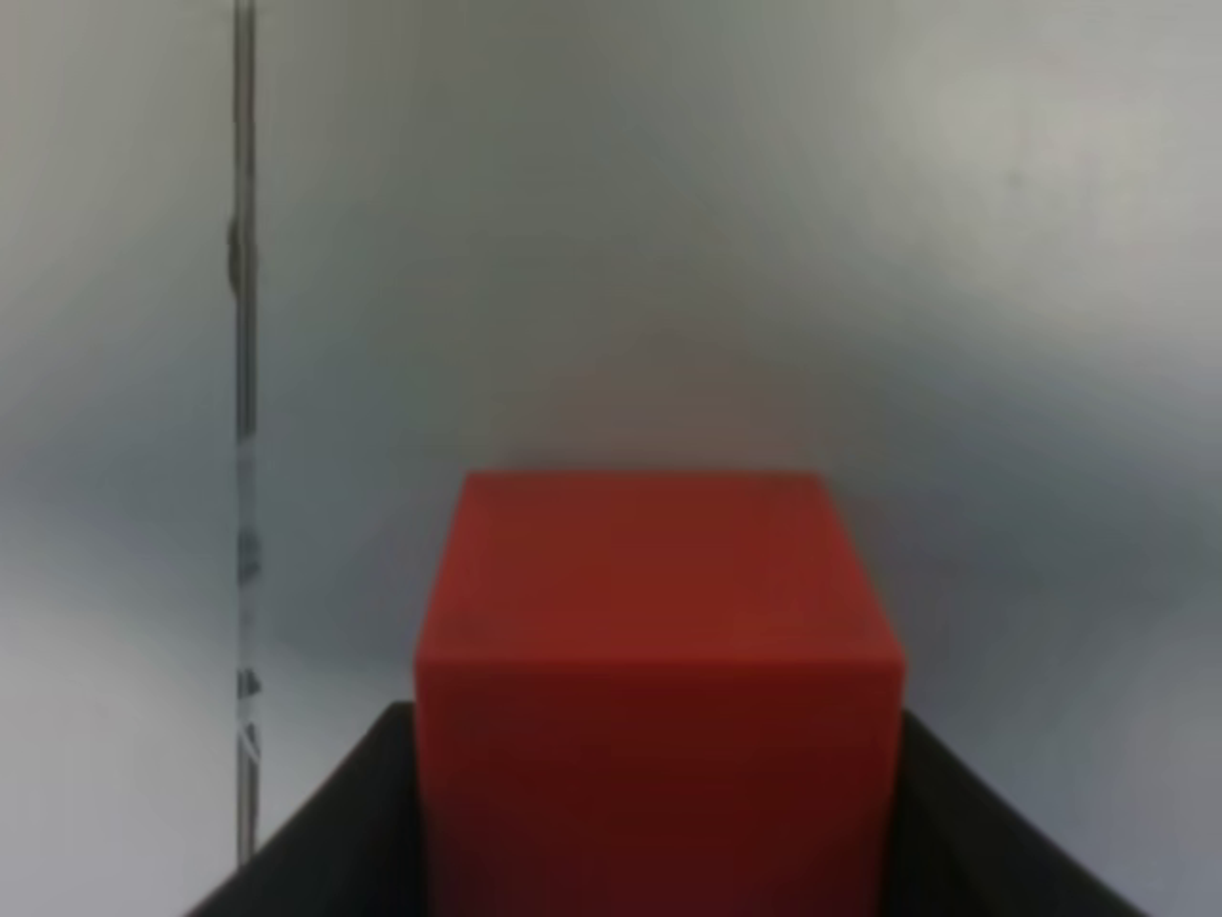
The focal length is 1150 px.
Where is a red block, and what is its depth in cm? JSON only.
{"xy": [659, 660], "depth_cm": 9.0}
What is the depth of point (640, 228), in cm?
11.7
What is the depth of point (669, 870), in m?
0.10
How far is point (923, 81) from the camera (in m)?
0.11
